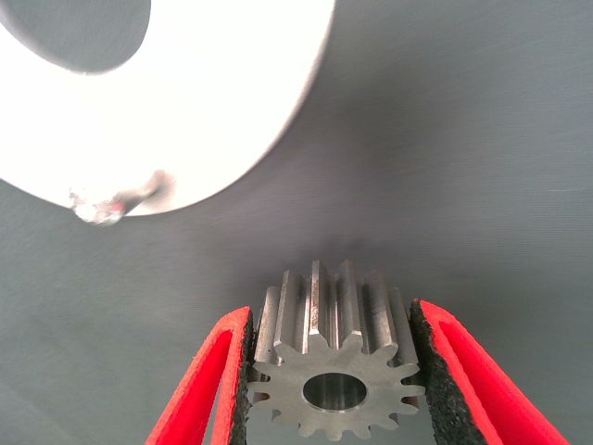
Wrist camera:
In this picture, how far from the camera is the bare pin in millimeters? Write "NOT_FOUND" for anything that's not in the picture. Answer: 96
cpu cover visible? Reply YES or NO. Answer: NO.
distance from camera to the spot at [298, 174] in millimeters? Answer: 112
If I'm looking through this camera, how far away is the spot at [154, 214] in millimeters? Answer: 125
